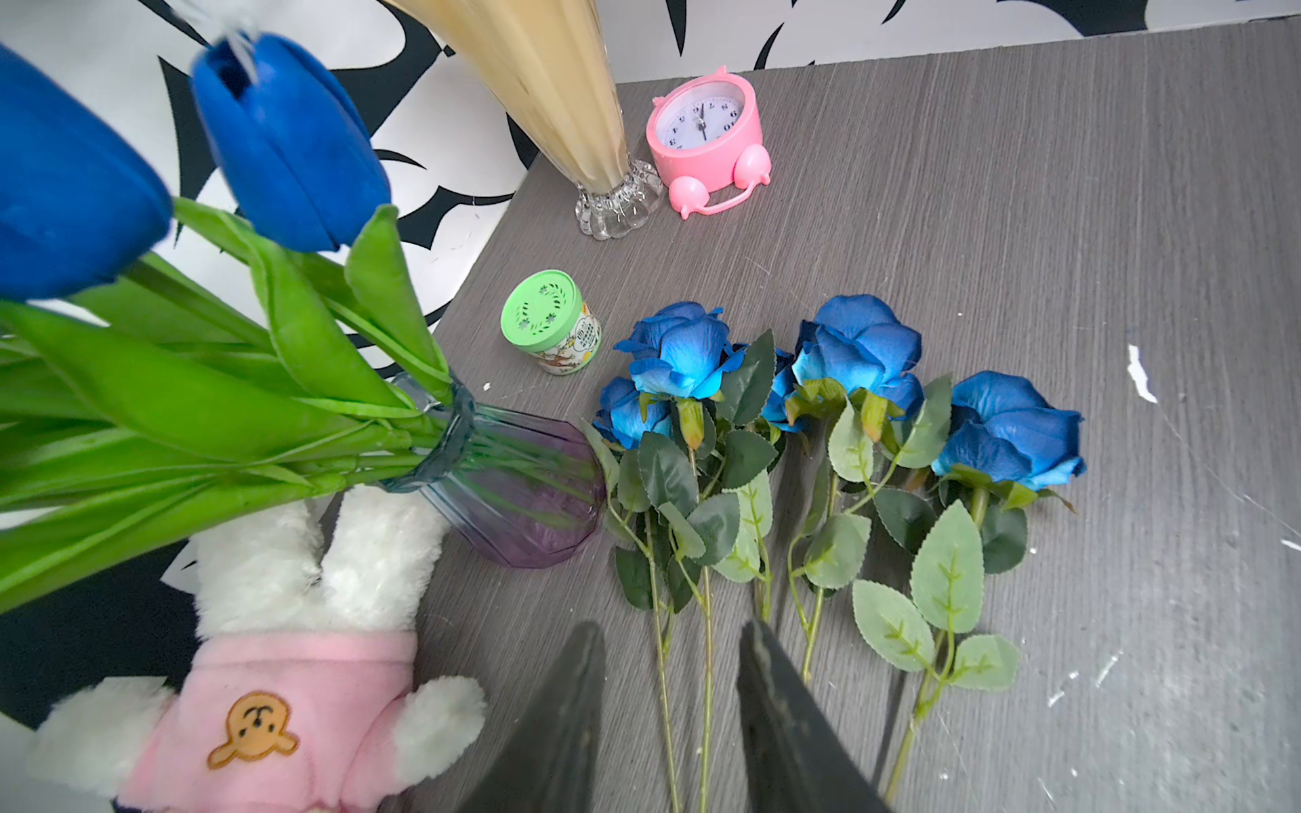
closer to viewer the green-lidded jar seen at [549, 323] vs the vase seen at [508, 475] - the vase
the plush toy seen at [295, 726] distance to camera - 0.247 metres
spatial distance the green-lidded jar seen at [549, 323] to the vase seen at [508, 475] - 0.144 metres
the green-lidded jar seen at [549, 323]_width - 0.059 metres
the green-lidded jar seen at [549, 323] size along longest axis - 0.084 metres
